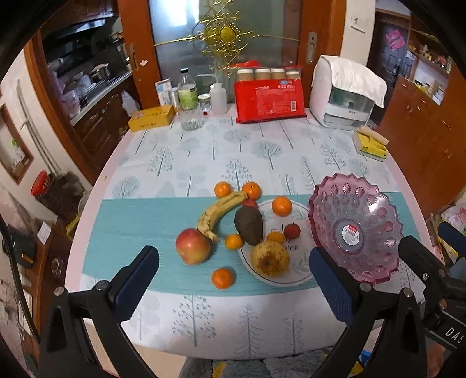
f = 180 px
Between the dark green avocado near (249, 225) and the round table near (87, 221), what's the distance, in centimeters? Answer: approx 45.7cm
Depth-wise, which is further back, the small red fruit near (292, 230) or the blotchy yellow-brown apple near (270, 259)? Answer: It's the small red fruit.
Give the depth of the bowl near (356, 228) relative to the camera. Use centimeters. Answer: About 36.4cm.
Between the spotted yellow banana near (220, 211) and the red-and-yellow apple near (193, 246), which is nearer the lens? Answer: The red-and-yellow apple, it seems.
